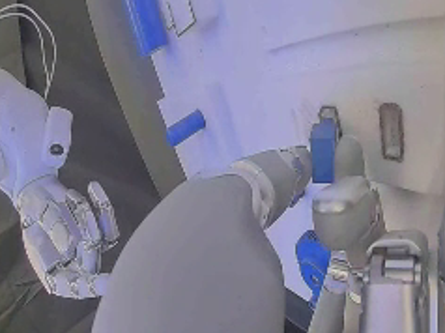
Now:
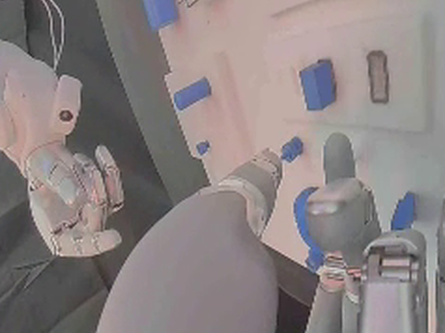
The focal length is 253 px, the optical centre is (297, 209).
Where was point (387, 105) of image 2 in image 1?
[401, 163]
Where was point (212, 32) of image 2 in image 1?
[204, 62]
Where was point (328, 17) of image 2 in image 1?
[333, 58]
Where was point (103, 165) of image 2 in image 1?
[96, 202]
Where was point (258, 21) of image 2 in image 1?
[254, 55]
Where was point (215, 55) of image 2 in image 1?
[209, 88]
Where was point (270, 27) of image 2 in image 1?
[267, 63]
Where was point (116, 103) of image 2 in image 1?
[114, 118]
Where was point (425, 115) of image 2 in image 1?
[443, 177]
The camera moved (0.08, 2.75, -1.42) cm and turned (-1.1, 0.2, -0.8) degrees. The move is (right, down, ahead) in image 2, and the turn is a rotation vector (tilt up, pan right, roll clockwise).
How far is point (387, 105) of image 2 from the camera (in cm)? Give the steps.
In image 1: (401, 163)
Lens distortion: too large to triangulate
Depth by eye ~ 13.5 cm
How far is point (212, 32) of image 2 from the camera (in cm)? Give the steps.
In image 1: (204, 62)
Lens distortion: too large to triangulate
Depth by eye ~ 21.6 cm
